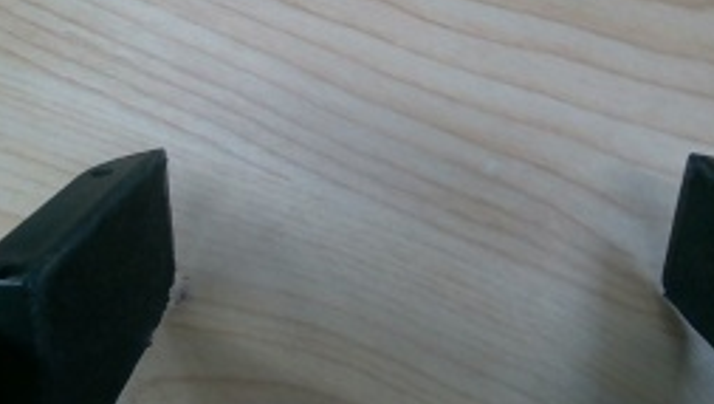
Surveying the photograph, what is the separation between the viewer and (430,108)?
0.401ft

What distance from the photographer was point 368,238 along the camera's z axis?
11.1cm

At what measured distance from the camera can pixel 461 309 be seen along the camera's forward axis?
0.106m

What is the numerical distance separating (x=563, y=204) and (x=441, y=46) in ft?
0.138

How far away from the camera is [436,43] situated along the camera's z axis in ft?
0.423

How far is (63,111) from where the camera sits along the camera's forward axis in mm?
125

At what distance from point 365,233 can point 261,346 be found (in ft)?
0.087

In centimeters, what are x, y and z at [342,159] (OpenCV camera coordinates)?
(-0.3, -0.8, 11.8)

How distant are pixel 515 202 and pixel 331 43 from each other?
51 mm

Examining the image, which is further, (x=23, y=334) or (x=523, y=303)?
(x=523, y=303)

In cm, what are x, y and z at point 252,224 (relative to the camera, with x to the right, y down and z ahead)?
(-1.9, 0.4, 11.3)

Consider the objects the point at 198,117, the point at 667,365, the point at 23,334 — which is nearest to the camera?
the point at 23,334

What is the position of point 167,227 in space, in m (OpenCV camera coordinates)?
(-0.028, 0.004, 0.092)

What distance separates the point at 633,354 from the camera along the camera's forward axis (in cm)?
10.2

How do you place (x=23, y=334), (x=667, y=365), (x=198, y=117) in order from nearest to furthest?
1. (x=23, y=334)
2. (x=667, y=365)
3. (x=198, y=117)

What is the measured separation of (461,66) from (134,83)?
69 millimetres

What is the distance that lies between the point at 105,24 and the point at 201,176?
0.047 metres

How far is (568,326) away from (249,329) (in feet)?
0.175

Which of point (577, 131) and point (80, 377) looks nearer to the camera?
point (80, 377)

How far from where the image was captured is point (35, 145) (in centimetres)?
12.1

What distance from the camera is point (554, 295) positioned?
10.6 cm

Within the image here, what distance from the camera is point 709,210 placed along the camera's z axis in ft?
0.268
